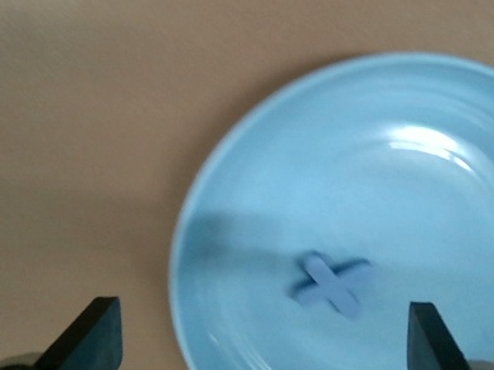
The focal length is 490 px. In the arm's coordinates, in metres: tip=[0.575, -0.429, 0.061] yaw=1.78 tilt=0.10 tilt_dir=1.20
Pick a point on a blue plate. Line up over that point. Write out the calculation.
Blue plate: at (427, 171)
Spot straight below the gripper: (263, 258)
Offset right in the picture ≈ 0.077 m
Offset up in the picture ≈ 0.037 m
Picture right, in the arm's axes = (cos(yaw), sin(yaw)) = (cos(1.78), sin(1.78)) = (-0.208, 0.978)
Picture up, in the arm's axes = (-sin(yaw), cos(yaw)) = (-0.978, -0.208)
Move = offset right × picture right + offset up × picture up = 0.077 × (-0.208, 0.978) + 0.037 × (-0.978, -0.208) = (-0.052, 0.068) m
New position = tip + move = (0.575, -0.429) + (-0.052, 0.068) = (0.523, -0.361) m
Distance to move = √((-0.052)² + 0.068²) = 0.086 m
Lined up before moving (within 0.02 m)? 0.086 ≥ 0.02, so no
